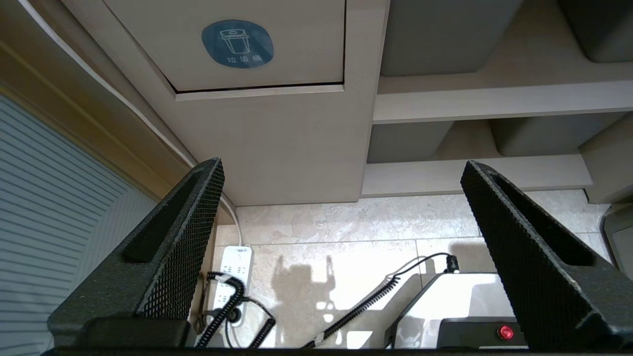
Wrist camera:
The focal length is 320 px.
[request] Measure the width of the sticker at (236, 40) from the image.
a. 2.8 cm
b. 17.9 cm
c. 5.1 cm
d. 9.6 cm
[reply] d
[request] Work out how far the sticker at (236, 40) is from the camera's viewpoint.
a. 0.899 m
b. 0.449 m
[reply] b
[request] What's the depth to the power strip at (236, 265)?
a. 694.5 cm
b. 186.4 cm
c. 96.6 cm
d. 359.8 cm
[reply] c
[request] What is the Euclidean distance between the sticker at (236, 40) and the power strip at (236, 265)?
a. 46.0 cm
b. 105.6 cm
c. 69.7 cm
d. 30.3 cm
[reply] c
